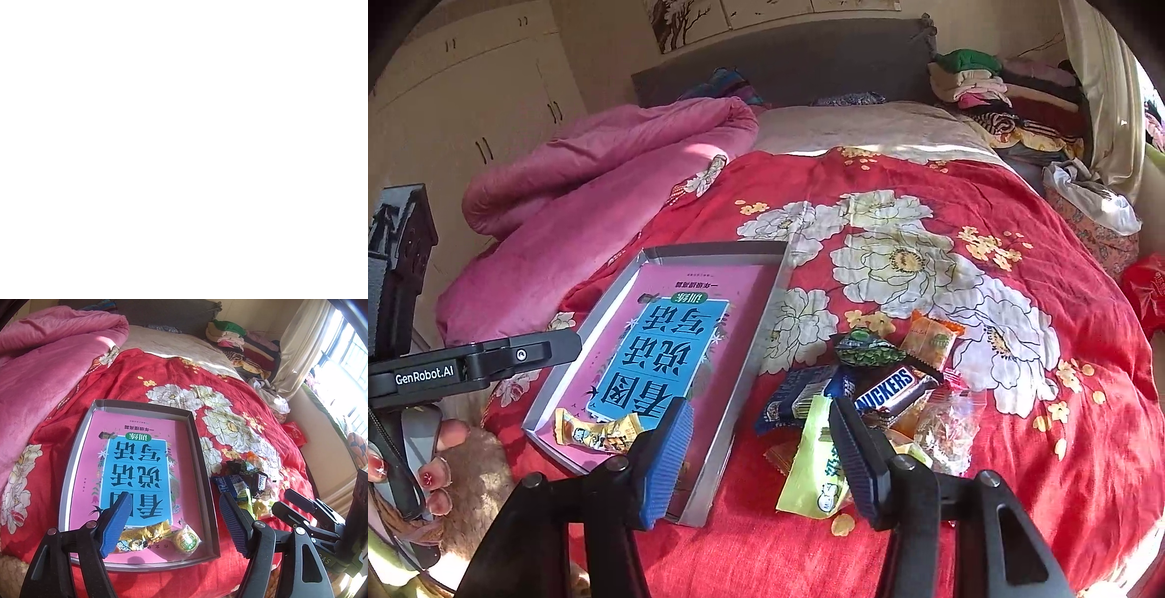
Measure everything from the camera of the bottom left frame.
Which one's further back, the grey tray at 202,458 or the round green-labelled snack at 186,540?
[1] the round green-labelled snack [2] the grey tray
[2]
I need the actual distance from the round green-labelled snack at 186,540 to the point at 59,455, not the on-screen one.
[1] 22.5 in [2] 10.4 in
[2]
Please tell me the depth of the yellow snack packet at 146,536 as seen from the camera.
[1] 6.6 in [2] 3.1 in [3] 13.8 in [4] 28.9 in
[1]
